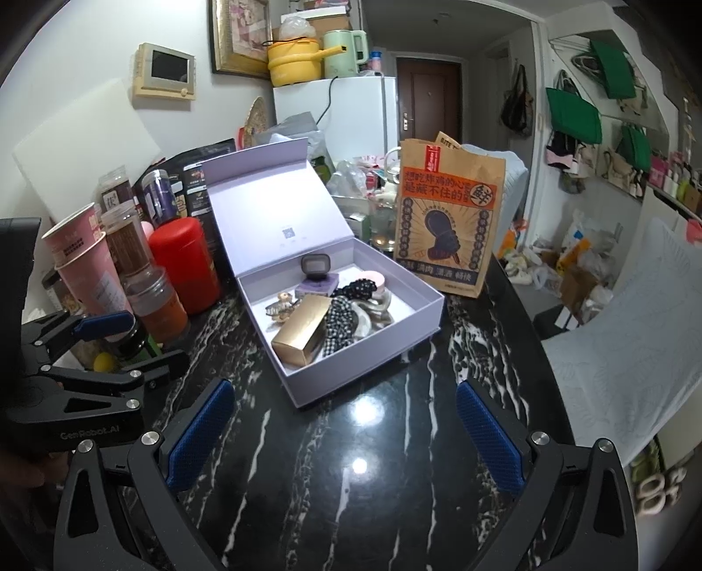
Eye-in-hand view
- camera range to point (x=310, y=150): 62 cm
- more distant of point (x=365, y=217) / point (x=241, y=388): point (x=365, y=217)
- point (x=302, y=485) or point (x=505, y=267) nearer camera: point (x=302, y=485)
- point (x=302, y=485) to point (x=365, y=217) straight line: 47 cm
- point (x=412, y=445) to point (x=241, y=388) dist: 21 cm
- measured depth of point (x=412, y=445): 24 cm
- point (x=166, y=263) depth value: 36 cm
